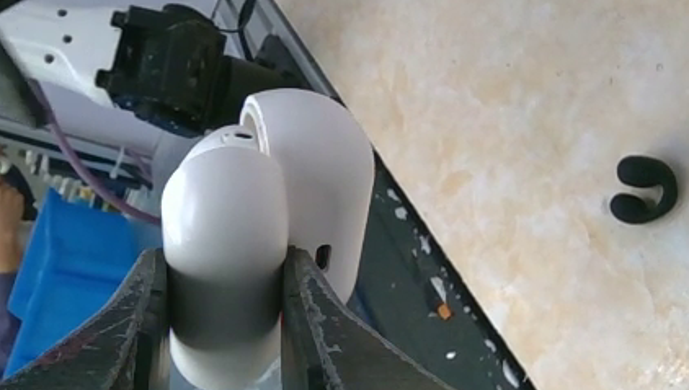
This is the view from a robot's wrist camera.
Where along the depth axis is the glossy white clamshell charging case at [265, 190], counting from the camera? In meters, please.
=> It's 0.126 metres away.
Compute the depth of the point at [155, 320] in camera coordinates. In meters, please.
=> About 0.107 metres.
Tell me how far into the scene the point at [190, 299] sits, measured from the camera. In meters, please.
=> I'd say 0.130 metres.
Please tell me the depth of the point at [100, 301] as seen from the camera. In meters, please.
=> Its depth is about 0.827 metres.
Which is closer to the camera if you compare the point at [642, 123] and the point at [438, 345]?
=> The point at [642, 123] is closer to the camera.
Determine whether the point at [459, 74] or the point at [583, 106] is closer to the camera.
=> Going with the point at [583, 106].
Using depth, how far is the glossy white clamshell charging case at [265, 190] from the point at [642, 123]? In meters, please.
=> 0.222 metres
